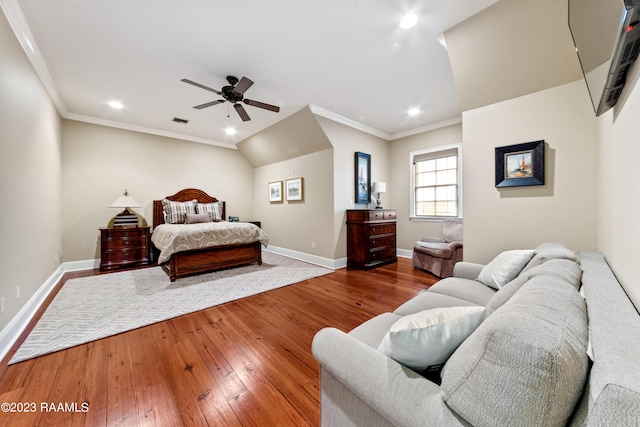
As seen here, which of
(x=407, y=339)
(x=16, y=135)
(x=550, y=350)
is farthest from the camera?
(x=16, y=135)

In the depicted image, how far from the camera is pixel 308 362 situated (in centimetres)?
180

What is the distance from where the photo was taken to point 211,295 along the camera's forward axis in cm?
312

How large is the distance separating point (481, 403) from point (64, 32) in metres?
4.07

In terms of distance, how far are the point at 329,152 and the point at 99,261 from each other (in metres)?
4.87

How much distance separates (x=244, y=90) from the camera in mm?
2947

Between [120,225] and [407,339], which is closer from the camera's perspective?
[407,339]

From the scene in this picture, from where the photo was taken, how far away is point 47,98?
3.35 meters

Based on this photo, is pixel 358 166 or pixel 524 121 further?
pixel 358 166

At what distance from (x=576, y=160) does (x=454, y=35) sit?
1.64 meters

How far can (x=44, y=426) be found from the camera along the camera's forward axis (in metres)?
1.29

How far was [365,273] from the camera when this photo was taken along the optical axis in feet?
13.6

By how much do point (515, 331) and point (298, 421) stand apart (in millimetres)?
1276

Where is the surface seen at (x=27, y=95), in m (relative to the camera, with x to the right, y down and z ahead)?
(-3.15, -1.27, 2.59)

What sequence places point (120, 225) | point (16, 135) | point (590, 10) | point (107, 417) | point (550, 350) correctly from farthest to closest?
point (120, 225)
point (16, 135)
point (107, 417)
point (590, 10)
point (550, 350)

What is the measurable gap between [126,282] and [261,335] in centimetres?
279

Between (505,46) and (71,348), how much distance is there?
4606 millimetres

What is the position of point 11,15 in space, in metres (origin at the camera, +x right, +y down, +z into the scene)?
(-2.66, -1.70, 2.07)

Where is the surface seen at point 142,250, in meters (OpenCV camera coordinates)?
(-3.45, 0.72, 4.68)

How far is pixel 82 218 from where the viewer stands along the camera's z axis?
4.49 metres

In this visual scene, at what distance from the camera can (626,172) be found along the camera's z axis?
1120mm

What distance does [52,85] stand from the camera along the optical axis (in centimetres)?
331

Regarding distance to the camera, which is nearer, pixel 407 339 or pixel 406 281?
pixel 407 339
